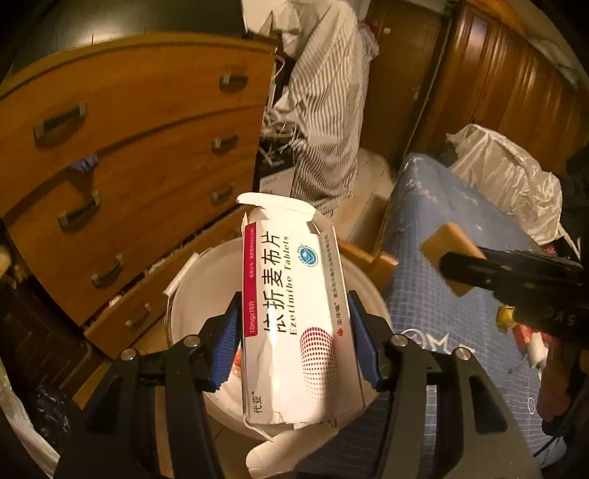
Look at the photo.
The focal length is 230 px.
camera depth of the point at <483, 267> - 0.094 m
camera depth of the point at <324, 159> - 1.065 m
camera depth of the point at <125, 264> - 0.439 m
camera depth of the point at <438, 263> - 0.122 m
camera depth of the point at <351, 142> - 1.347 m
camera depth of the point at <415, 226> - 0.462 m
